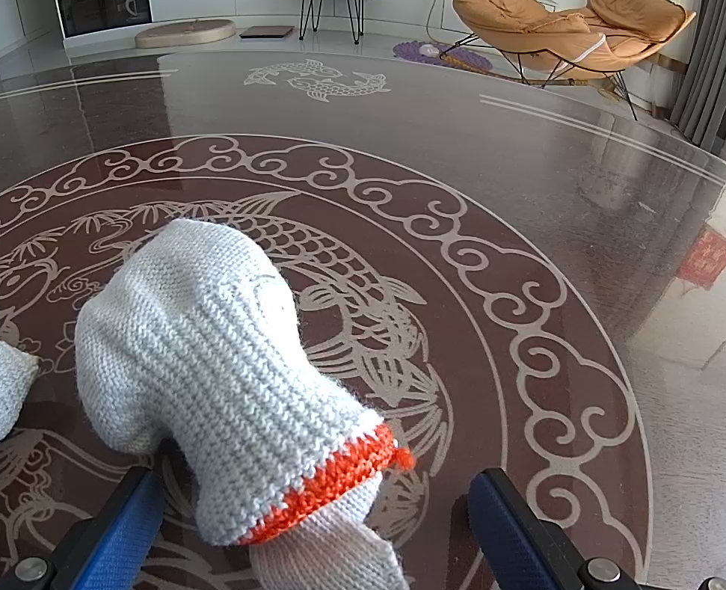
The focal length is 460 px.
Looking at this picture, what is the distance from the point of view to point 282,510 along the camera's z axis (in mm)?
70

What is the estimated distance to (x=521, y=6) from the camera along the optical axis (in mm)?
1489

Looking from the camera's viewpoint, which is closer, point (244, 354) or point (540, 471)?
point (244, 354)

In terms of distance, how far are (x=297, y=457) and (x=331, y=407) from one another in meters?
0.011

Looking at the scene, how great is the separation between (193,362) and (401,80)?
0.300 m

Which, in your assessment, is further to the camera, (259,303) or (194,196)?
(194,196)

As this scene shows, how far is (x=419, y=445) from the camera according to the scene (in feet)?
0.398

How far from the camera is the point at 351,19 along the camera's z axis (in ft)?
7.124

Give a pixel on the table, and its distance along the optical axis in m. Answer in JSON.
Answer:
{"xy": [565, 176], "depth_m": 0.240}

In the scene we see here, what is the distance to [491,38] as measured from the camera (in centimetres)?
135.9

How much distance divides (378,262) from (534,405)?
0.248 ft

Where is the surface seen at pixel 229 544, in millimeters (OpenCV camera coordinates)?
(-24, 45, 72)

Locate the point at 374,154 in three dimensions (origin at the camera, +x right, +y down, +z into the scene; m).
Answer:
(0.007, -0.072, 0.230)

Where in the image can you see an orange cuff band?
(341, 483)

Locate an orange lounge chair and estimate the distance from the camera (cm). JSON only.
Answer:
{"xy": [573, 27], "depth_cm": 113.2}

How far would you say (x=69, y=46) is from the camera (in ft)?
8.020

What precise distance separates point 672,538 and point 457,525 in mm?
75

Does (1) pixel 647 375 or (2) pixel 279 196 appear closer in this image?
(1) pixel 647 375

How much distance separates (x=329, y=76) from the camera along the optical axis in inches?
12.40

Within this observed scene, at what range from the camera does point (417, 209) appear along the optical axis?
0.197 metres
